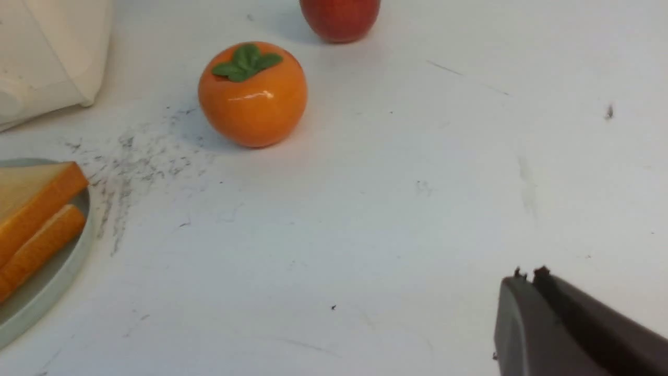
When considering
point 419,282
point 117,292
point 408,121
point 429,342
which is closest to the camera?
point 429,342

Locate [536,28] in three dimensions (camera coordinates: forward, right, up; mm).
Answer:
(452, 182, 159)

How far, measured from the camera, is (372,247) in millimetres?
288

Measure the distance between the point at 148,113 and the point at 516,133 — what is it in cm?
32.0

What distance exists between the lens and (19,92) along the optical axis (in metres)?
0.395

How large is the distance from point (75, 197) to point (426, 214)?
0.240 m

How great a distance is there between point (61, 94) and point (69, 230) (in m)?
0.181

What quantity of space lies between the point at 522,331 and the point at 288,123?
29.2cm

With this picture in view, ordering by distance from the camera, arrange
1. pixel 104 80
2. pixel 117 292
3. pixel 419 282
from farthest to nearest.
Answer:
1. pixel 104 80
2. pixel 117 292
3. pixel 419 282

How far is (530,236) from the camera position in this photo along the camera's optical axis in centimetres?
27.7

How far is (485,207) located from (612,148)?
0.335ft

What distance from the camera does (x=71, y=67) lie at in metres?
0.408

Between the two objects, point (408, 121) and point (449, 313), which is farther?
point (408, 121)

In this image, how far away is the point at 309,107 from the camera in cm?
40.9

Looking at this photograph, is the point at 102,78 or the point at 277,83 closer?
the point at 277,83

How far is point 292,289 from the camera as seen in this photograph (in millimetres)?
274

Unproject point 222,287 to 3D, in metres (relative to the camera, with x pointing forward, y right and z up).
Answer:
(0.282, -0.073, -0.054)

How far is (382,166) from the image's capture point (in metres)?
0.340

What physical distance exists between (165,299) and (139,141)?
0.585 ft

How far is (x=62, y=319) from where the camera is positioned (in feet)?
0.922

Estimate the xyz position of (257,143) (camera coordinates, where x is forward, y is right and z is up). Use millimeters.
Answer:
(361, -67, 41)

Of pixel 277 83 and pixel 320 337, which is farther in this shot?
pixel 277 83

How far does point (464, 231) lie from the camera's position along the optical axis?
28.7 cm
